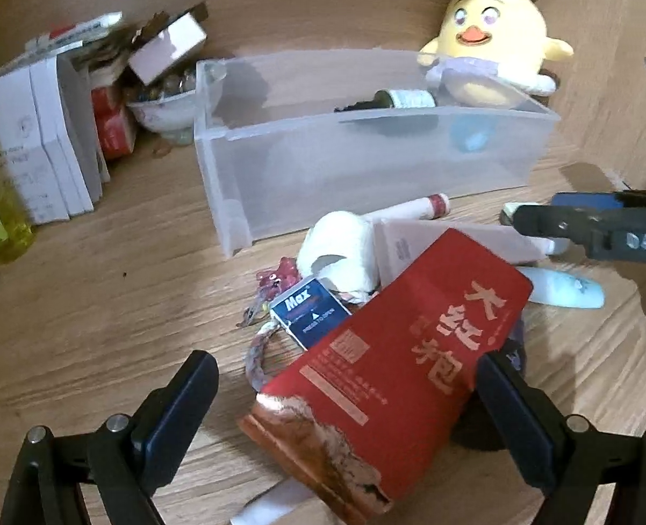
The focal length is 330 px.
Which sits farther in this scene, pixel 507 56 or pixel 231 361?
pixel 507 56

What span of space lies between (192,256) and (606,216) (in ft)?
0.741

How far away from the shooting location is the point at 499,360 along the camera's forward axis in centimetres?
9.1

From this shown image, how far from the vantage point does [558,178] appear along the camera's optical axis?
265 millimetres

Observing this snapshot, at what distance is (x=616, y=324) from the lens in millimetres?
150

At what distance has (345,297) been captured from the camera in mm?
157

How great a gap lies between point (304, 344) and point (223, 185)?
8.4 cm

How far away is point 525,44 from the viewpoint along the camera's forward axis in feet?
0.882

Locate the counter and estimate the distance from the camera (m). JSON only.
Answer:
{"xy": [94, 302], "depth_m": 0.164}

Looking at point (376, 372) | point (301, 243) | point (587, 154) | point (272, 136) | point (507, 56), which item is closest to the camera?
point (376, 372)

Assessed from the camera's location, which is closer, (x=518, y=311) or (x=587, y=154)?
(x=518, y=311)

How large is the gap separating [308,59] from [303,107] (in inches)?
1.97

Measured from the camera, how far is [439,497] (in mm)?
101

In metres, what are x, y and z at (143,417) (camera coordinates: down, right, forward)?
(0.040, -0.047, 0.070)

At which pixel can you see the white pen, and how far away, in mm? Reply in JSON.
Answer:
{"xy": [260, 513], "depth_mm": 92}

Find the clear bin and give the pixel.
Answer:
(346, 163)

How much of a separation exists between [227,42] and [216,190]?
27.3 centimetres

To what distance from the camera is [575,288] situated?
0.155 metres

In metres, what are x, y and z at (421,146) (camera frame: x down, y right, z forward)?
(-0.068, 0.057, 0.180)

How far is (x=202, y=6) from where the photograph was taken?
240 millimetres
